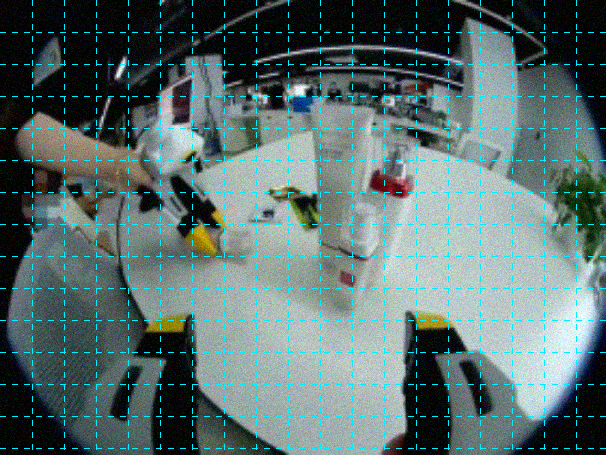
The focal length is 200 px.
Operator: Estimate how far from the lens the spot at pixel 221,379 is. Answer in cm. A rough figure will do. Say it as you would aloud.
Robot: fourteen centimetres
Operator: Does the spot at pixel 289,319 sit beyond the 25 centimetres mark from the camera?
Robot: no
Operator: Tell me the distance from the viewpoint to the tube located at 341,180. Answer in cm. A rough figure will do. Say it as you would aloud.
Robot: nineteen centimetres
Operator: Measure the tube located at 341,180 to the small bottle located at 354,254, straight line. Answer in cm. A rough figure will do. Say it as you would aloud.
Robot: seven centimetres
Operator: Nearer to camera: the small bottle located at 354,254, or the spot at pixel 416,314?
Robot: the spot at pixel 416,314
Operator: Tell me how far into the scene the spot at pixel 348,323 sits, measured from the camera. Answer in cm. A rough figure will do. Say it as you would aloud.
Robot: nineteen centimetres
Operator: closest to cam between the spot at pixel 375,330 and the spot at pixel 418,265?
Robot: the spot at pixel 375,330
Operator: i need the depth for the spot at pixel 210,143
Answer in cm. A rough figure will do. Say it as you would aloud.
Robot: three hundred fifty-seven centimetres
